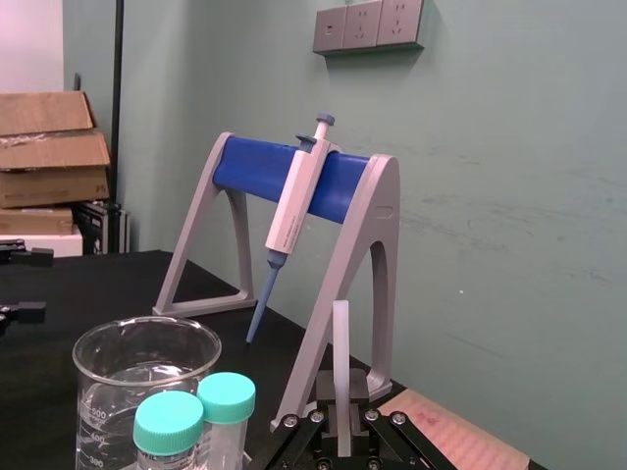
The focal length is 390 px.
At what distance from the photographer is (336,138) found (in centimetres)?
89.4

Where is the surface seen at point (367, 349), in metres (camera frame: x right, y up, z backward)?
(0.118, -0.252, -0.841)

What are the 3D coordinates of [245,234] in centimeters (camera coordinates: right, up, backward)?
(-10.7, 0.1, -61.4)

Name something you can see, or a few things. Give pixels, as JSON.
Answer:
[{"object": "stirring rod", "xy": [340, 335]}]

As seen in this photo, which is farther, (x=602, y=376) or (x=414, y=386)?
(x=414, y=386)

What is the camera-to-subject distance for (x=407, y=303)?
2.566ft

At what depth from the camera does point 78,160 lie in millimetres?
1680

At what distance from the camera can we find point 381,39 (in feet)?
2.483

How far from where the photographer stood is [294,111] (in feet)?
3.223

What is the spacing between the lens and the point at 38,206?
66.53 inches

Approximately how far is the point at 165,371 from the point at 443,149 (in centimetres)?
60.8

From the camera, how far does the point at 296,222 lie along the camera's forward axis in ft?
1.276

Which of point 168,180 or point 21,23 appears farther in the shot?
point 21,23

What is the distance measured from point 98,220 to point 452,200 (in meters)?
1.553

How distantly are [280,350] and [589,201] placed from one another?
499mm

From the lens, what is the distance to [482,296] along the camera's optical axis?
67.7 centimetres

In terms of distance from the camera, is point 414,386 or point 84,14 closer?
point 414,386

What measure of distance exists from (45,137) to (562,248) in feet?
6.102
